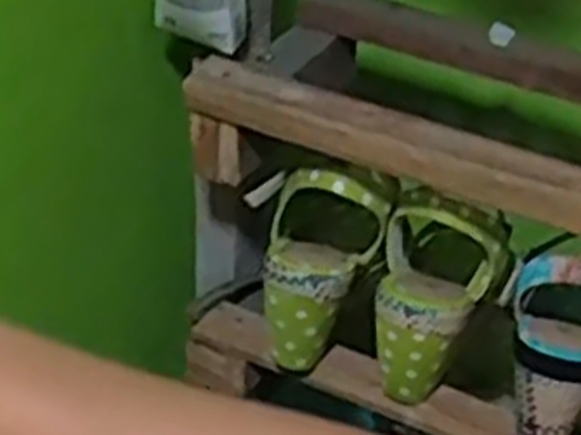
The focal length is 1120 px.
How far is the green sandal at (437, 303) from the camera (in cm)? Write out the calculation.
Edge pixels: (464, 203), (389, 398)
Real size ≈ 14.0 cm
Apparent size = √((464 − 389)² + (398 − 203)²) = 209 px
Depth = focal length × real size ÷ apparent size = 1120 × 14.0 ÷ 209 = 75.0 cm
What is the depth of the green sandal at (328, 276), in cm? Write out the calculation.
Edge pixels: (349, 167), (292, 372)
Real size ≈ 14.5 cm
Apparent size = √((349 − 292)² + (372 − 167)²) = 213 px
Depth = focal length × real size ÷ apparent size = 1120 × 14.5 ÷ 213 = 76.2 cm
